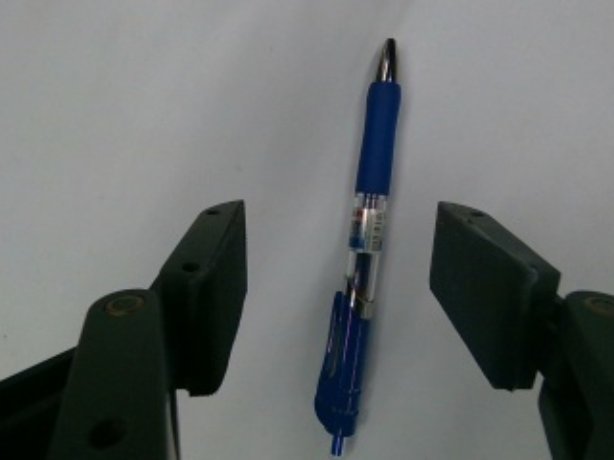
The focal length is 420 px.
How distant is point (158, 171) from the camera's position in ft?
0.56

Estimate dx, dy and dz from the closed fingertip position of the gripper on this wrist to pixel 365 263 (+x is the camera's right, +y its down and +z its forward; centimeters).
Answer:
(1.0, 0.4, 3.4)

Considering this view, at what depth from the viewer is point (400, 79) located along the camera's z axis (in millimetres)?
150

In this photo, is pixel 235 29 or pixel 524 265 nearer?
pixel 524 265

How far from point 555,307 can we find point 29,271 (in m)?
0.20

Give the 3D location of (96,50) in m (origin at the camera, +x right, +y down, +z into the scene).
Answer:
(-0.087, -0.074, 0.172)

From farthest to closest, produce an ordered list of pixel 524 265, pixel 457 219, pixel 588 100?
pixel 588 100 > pixel 457 219 > pixel 524 265

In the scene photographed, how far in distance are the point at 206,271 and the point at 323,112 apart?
9.7 centimetres

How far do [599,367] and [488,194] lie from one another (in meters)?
0.10

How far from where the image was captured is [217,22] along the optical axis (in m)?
0.16

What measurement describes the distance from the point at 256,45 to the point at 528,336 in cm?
13.7

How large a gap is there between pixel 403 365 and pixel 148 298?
0.11m

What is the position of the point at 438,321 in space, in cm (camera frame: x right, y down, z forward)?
(4.8, 3.3, 15.0)

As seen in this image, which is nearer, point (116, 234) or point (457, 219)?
point (457, 219)

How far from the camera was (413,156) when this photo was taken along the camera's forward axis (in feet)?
0.49

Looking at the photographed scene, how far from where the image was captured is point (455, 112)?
14.7cm

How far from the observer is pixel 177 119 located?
167mm

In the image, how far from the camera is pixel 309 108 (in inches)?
6.16

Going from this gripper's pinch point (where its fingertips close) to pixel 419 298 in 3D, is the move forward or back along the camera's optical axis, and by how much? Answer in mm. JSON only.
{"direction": "forward", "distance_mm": 38}

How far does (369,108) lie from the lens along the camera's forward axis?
146 millimetres

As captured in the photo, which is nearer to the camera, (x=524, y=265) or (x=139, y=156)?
(x=524, y=265)

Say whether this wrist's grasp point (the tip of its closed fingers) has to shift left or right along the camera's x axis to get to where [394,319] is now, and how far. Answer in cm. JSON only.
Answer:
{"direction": "right", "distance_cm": 2.1}

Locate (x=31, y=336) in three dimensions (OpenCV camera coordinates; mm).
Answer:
(-121, 47, 183)

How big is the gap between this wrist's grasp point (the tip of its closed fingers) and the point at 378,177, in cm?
4.3

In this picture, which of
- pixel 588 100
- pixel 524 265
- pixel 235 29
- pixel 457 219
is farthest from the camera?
pixel 235 29

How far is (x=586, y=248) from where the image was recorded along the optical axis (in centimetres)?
14.0

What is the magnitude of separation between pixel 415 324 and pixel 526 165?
6.8 cm
